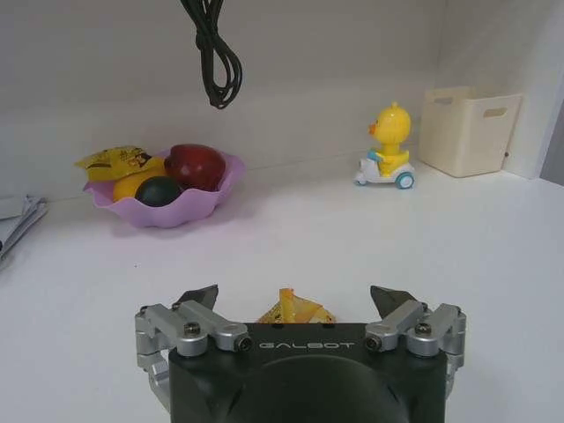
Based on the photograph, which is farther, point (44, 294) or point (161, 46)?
point (161, 46)

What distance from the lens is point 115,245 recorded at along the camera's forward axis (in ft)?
1.401

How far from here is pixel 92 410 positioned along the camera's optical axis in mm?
237

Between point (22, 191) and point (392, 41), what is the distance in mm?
669

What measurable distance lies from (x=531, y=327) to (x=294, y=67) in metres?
0.486

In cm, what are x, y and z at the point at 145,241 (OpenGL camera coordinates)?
(-16.5, -3.3, -42.9)

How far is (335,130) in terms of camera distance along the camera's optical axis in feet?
2.138

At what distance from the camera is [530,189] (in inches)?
19.55

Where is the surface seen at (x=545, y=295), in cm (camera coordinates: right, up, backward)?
(24.3, -7.3, -31.0)

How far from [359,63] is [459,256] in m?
0.398

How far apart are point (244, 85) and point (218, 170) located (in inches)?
6.51

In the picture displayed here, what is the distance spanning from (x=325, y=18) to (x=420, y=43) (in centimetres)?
19.6

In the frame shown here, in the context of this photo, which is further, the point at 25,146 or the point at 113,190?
the point at 25,146

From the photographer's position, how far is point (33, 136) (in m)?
0.512

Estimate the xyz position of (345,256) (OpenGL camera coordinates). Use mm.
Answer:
(75, -45, -380)

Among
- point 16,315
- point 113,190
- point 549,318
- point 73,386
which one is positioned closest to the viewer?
point 73,386

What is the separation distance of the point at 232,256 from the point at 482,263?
266 mm

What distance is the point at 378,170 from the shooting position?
0.522 m

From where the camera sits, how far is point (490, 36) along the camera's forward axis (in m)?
0.543

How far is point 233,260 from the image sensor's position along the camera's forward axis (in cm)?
38.4

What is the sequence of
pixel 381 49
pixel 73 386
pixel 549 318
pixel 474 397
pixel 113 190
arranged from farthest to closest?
pixel 381 49
pixel 113 190
pixel 549 318
pixel 73 386
pixel 474 397

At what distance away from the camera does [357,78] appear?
2.030 ft

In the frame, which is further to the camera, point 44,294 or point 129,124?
point 129,124
